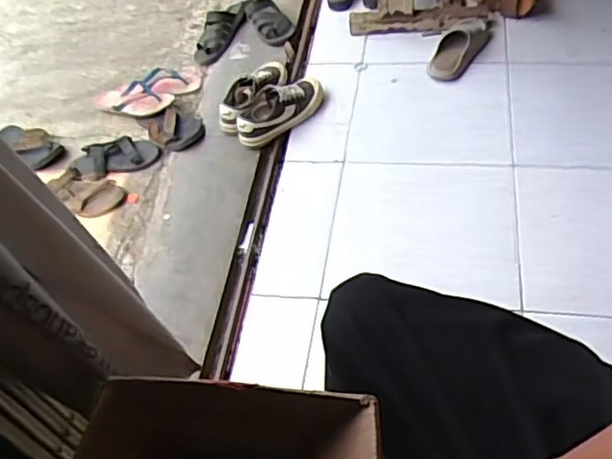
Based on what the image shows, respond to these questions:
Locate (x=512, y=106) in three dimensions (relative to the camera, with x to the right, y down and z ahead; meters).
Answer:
(0.512, -0.305, 1.510)

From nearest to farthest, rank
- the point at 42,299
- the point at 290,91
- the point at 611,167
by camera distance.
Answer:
the point at 42,299 → the point at 611,167 → the point at 290,91

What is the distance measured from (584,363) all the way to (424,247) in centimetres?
71.3

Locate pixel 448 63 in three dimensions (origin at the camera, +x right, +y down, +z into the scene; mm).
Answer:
(364, -425, 1567)

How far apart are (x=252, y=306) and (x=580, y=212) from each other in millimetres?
725

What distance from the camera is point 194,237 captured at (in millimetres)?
1366

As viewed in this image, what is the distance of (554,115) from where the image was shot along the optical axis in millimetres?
1487

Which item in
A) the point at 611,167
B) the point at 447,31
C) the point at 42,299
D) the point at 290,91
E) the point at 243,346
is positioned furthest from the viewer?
the point at 447,31

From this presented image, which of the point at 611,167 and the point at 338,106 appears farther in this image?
the point at 338,106

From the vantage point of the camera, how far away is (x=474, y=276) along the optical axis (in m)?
1.201

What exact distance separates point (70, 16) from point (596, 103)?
5.171 feet

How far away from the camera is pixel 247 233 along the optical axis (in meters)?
1.376

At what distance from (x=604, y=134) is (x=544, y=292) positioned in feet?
1.658

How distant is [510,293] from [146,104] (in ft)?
3.335

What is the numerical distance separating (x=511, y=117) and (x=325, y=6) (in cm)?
65.1

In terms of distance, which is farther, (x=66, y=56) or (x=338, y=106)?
(x=66, y=56)

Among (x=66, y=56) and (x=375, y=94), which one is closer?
(x=375, y=94)

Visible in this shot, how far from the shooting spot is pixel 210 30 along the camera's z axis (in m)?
1.731

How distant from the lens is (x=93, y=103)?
1.700m

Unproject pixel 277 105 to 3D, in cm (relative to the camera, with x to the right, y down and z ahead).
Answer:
(-6.8, -30.1, 150.8)

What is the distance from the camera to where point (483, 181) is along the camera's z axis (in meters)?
1.369

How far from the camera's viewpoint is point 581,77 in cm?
156.1

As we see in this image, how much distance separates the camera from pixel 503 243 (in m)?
1.226
